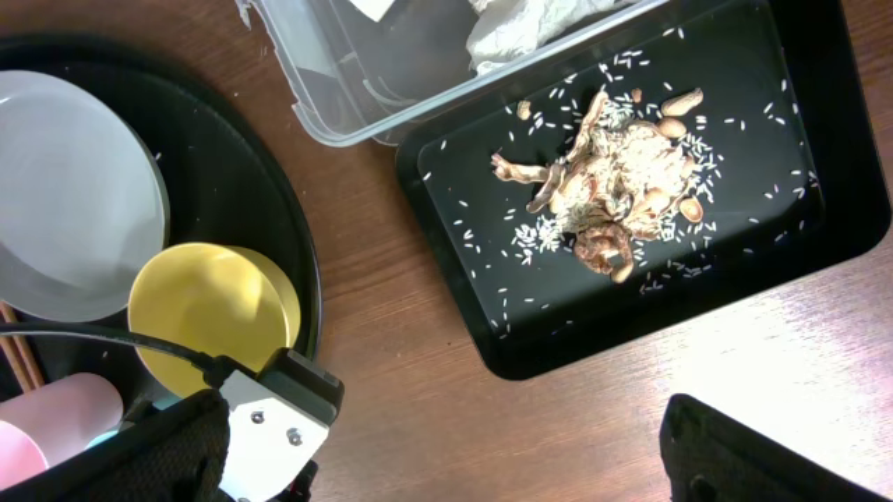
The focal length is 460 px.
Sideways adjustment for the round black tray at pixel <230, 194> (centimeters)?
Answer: left 16.2 centimeters
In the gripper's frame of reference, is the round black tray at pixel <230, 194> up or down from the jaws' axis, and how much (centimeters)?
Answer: down 3.2 centimeters
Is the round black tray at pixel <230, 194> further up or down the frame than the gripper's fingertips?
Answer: up
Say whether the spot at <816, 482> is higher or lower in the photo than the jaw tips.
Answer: lower
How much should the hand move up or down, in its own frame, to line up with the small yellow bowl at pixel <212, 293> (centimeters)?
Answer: down 10.4 centimeters
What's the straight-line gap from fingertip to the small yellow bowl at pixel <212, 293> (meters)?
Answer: around 0.310 meters
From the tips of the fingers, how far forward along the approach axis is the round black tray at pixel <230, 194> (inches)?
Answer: around 10.1 inches
